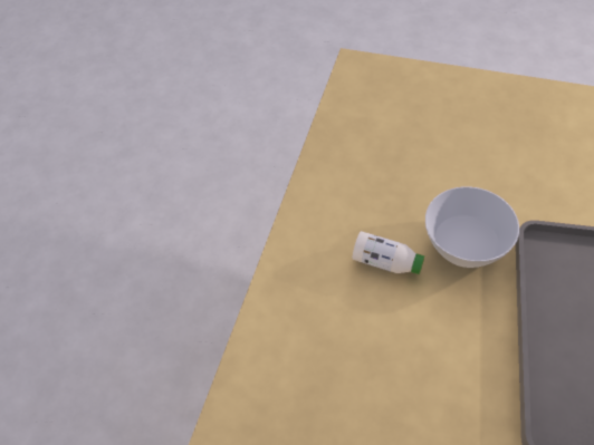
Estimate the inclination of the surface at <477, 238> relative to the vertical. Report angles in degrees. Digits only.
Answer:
90
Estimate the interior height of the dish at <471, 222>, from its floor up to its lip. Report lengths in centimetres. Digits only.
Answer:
4.8
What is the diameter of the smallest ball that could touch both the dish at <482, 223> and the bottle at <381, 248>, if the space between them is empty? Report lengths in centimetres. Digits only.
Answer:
2.0
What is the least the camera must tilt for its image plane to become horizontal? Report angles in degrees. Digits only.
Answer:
35
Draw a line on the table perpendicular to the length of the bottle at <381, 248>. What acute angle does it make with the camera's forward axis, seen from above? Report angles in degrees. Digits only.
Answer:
22
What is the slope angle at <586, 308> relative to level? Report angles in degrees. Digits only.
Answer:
0
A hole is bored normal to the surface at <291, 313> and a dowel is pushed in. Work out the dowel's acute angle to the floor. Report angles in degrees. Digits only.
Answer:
90
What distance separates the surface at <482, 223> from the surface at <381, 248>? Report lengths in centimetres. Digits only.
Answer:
18.4
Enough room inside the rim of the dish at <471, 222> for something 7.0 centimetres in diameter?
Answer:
yes
